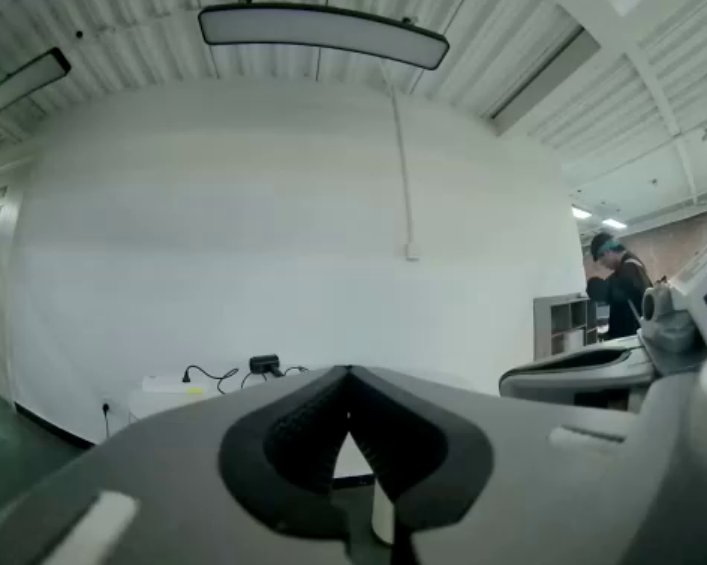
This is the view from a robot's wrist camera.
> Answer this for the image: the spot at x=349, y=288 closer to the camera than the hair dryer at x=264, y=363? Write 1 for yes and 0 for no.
0
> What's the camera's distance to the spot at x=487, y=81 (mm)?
I'd say 1185 mm.
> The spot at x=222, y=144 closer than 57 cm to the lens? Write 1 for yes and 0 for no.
0
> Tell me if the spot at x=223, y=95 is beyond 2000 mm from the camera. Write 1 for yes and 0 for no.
0
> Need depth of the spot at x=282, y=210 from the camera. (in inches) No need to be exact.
I'd estimate 43 in.
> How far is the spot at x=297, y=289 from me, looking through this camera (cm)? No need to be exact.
About 107 cm.
